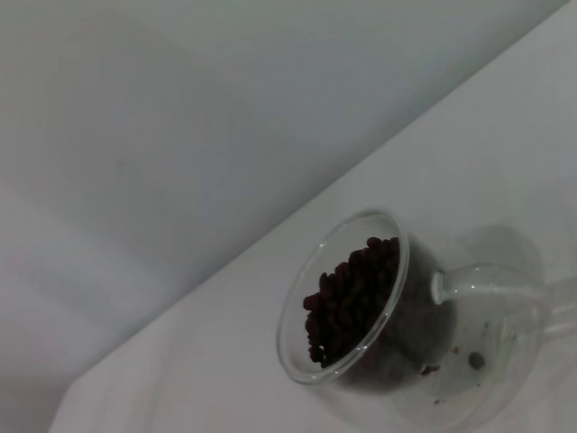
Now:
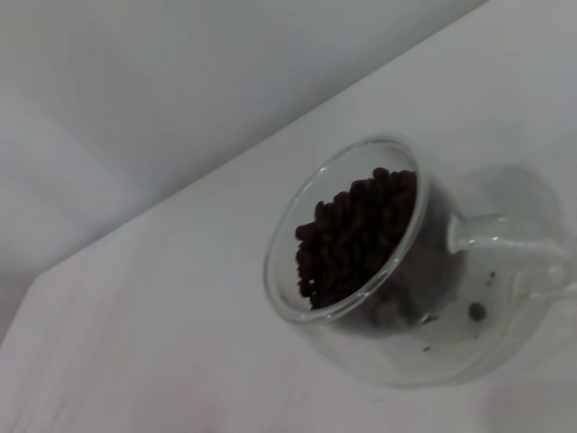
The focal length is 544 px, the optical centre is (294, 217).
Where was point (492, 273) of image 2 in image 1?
[486, 324]
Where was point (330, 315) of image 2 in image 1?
[336, 371]
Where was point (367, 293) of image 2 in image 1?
[365, 347]
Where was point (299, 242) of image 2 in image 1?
[308, 312]
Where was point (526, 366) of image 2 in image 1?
[525, 406]
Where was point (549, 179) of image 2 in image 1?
[526, 233]
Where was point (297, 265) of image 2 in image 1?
[307, 333]
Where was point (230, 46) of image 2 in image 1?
[236, 147]
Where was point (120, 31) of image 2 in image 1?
[139, 145]
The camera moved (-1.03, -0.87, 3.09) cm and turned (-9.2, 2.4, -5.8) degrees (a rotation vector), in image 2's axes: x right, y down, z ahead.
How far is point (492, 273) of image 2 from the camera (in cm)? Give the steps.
In image 1: (486, 324)
Lens distortion: small
Without the rotation = (486, 324) rotated by (9.2, -2.4, 5.8) degrees = (450, 252)
Parallax in x = 450 − 492 = -42 px
Pixels from centre = 450 − 294 = 156 px
Depth = (focal length × move right − pixels from centre × move ahead) / parallax = (544 × (-1.03) − 156 × 3.09) / (-42) = (-560.32 − 482.04) / (-42) = -1042.36 / (-42) = 24.8 cm
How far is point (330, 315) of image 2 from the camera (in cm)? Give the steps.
In image 1: (336, 371)
Lens distortion: small
Without the rotation = (336, 371) rotated by (9.2, -2.4, 5.8) degrees = (301, 282)
Parallax in y = 282 − 315 = -33 px
Pixels from centre = 282 − 217 = 65 px
Depth = (focal length × move down − pixels from centre × move ahead) / parallax = (544 × (-0.87) − 65 × 3.09) / (-33) = (-473.28 − 200.85) / (-33) = -674.13 / (-33) = 20.4 cm
